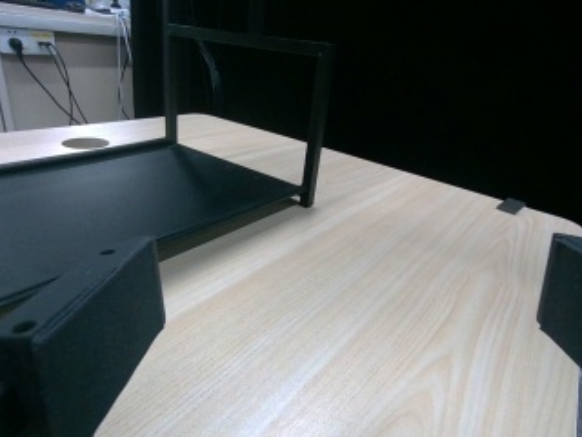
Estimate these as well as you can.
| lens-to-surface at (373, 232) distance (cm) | 34 |
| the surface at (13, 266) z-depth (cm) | 23 |
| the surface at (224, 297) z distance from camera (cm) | 23 |
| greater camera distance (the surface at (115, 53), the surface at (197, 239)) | surface at (115, 53) |
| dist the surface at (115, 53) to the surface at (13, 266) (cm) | 166 |
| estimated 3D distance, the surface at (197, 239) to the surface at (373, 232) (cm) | 15 |
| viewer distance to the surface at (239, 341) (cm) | 20 |
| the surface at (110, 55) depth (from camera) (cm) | 163 |
